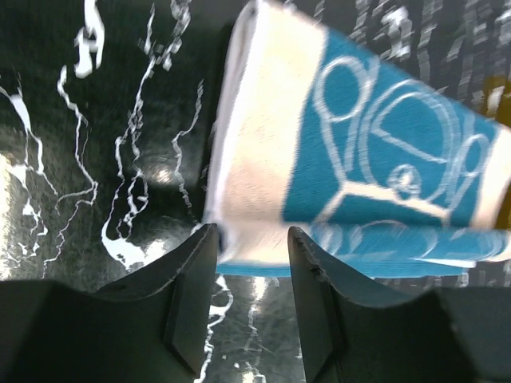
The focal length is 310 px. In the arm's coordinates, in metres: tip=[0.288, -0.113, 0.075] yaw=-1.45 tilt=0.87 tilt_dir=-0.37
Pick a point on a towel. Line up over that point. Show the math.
Towel: pixel (336, 147)
Going straight down, the gripper lands at: (210, 214)
Error right in the image ~ 0.095 m
Error up in the image ~ 0.045 m
Image right, in the arm's axes = (cos(yaw), sin(yaw)) = (cos(-1.45), sin(-1.45)) = (0.121, -0.993)
Image up, in the arm's axes = (-sin(yaw), cos(yaw)) = (0.993, 0.121)
Move = error right * image right + error up * image up = 0.095 * (0.121, -0.993) + 0.045 * (0.993, 0.121) = (0.056, -0.089) m
Target = tip + move = (0.288, -0.113) + (0.056, -0.089) = (0.344, -0.202) m
Length of the move = sqrt(0.056**2 + (-0.089)**2) = 0.105 m
Already lined up (within 0.02 m)? 0.105 >= 0.02, so no
